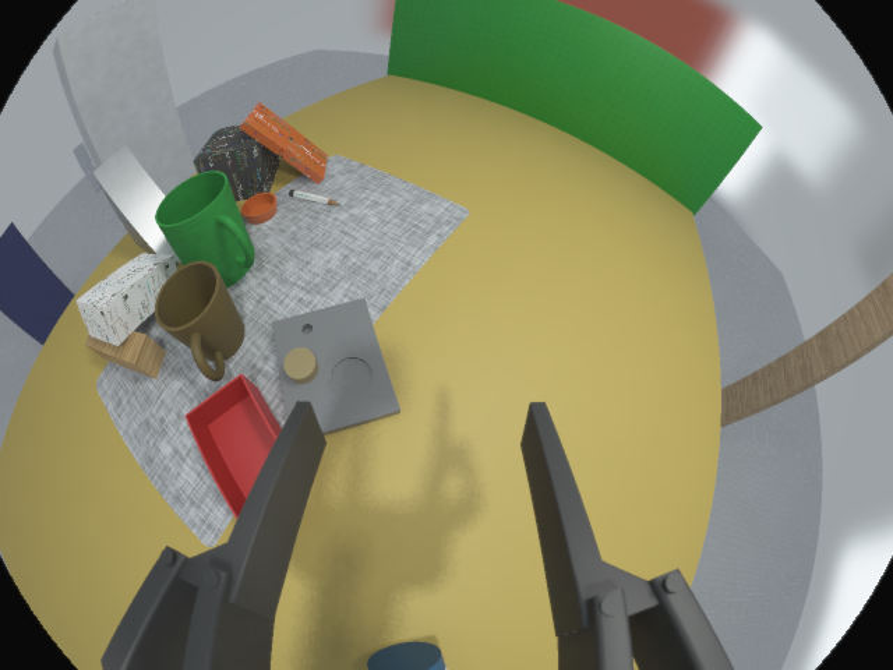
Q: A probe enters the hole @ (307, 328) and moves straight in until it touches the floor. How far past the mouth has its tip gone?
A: 0.9 centimetres
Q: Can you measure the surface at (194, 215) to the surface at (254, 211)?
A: 17.1 centimetres
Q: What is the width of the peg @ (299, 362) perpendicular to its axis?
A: 3.1 centimetres
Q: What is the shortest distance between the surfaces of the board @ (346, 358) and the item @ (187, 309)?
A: 3.5 centimetres
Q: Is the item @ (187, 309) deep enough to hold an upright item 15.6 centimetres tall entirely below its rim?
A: No
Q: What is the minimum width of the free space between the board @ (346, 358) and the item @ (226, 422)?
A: 0.5 centimetres
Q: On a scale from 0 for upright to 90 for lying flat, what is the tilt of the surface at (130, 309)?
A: 0 deg
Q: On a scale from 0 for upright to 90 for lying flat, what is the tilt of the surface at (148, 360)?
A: 0 deg
